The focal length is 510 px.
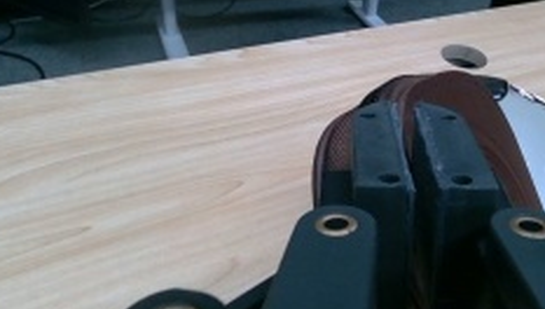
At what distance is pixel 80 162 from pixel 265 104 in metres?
0.147

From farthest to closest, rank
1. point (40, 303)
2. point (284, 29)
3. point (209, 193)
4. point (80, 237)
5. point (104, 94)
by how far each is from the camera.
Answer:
point (284, 29) → point (104, 94) → point (209, 193) → point (80, 237) → point (40, 303)

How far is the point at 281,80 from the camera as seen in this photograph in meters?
0.465

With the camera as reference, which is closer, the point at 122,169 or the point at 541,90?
the point at 122,169

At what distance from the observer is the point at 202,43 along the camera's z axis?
5.998ft

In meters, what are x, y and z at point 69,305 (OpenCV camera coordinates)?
(-0.107, 0.080, 0.298)

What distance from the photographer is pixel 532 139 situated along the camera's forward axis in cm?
27.5

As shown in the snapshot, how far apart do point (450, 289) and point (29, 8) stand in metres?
1.794

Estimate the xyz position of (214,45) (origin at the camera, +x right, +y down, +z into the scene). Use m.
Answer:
(-0.199, -0.386, 1.822)

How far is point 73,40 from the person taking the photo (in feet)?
5.880

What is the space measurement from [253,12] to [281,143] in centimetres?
171.4

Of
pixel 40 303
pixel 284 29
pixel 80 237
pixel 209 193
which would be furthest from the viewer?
pixel 284 29

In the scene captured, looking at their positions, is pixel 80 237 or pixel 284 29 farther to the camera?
pixel 284 29

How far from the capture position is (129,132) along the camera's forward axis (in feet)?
1.333

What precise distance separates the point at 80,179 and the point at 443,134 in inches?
12.62

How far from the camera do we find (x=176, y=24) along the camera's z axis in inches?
69.29

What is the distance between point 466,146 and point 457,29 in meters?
0.521

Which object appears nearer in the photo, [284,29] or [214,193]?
[214,193]

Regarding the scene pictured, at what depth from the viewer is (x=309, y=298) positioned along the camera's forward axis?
5.9cm

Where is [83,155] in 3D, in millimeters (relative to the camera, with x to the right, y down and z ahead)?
(-132, 0, 387)

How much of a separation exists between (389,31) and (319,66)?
11.6 cm

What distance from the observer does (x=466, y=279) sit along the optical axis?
79mm

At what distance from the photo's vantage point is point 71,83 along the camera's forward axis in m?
0.453
